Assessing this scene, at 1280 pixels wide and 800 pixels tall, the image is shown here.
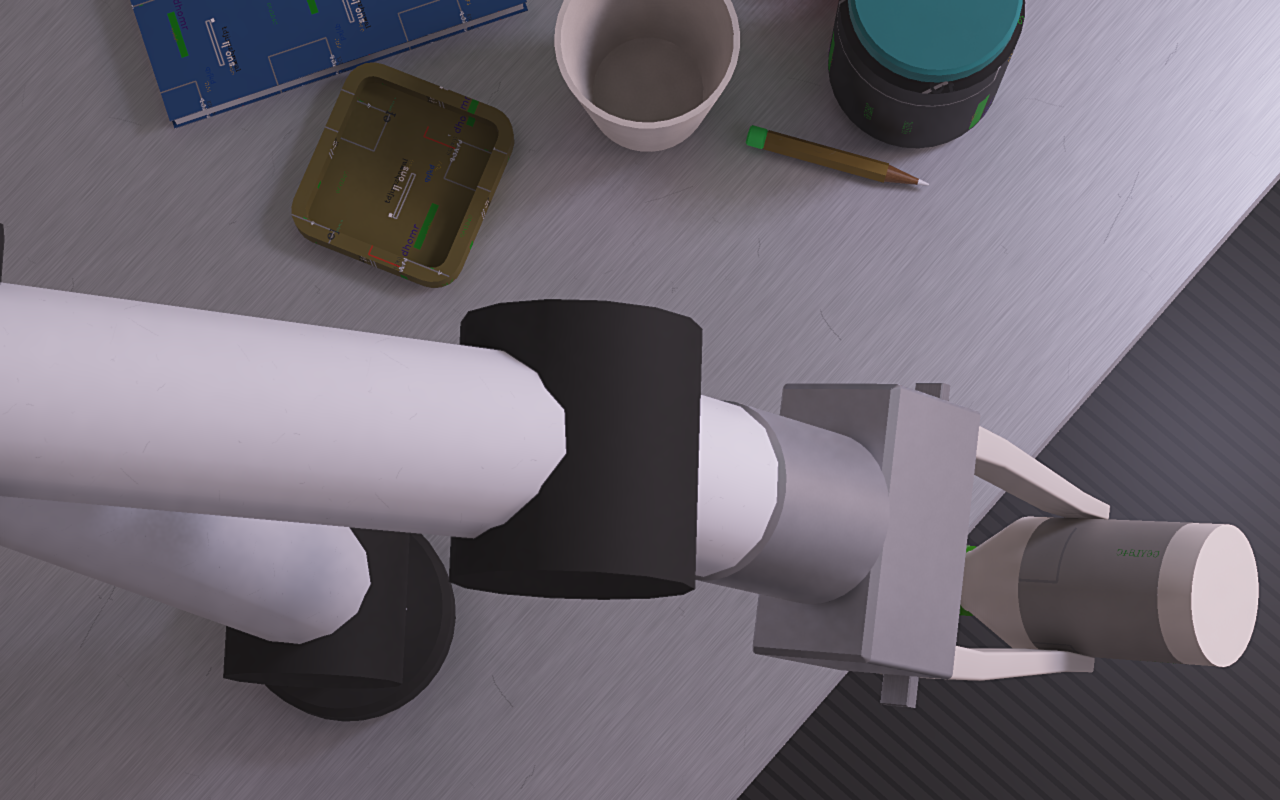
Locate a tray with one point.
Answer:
(403,175)

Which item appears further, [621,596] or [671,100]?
[671,100]

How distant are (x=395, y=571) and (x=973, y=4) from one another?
14.85 inches

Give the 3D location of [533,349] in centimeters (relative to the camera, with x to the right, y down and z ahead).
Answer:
(-3.3, -1.6, 86.4)

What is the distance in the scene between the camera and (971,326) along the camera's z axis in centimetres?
137.7

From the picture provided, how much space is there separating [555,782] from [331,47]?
0.386 metres

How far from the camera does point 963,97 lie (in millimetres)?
1311

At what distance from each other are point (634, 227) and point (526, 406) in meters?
0.546

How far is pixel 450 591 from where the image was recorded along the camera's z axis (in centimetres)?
132.4

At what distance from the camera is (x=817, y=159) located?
1385 mm

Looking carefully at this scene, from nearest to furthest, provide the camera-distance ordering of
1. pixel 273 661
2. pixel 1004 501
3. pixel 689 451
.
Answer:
pixel 689 451
pixel 273 661
pixel 1004 501

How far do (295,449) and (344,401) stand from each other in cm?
2.1

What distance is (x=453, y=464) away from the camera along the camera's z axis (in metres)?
0.834

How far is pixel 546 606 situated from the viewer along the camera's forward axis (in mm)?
1353

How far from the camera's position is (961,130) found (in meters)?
1.377

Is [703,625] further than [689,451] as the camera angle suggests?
Yes

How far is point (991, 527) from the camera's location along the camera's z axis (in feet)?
6.583

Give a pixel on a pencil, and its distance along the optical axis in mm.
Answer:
(828,156), 1384 mm

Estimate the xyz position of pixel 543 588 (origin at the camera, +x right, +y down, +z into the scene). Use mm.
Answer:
(-31, 61, 897)
